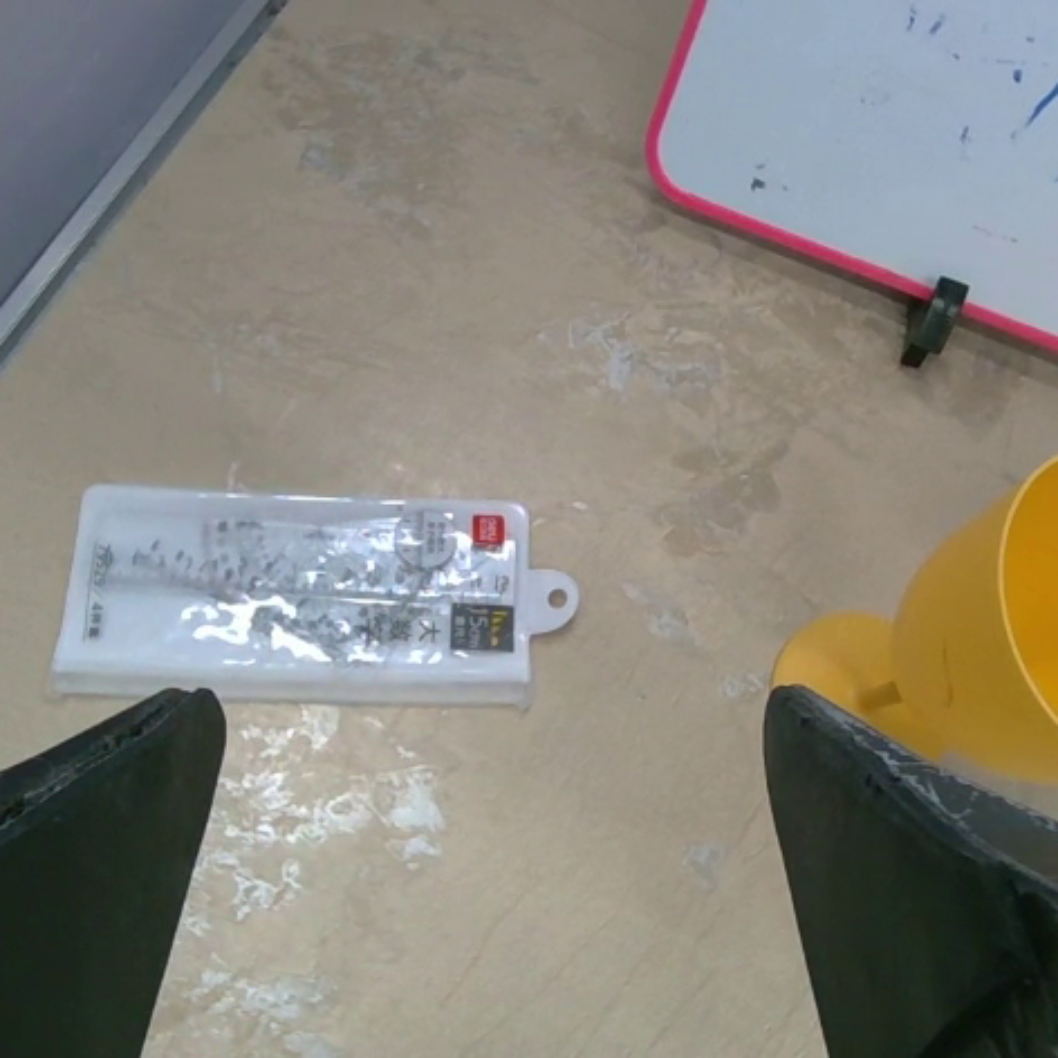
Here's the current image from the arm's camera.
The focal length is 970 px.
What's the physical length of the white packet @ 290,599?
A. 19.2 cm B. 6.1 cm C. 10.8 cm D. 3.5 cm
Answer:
A.
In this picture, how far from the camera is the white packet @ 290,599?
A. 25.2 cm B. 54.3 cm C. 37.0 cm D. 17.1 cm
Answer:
C.
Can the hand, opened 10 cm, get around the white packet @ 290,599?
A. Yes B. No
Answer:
A.
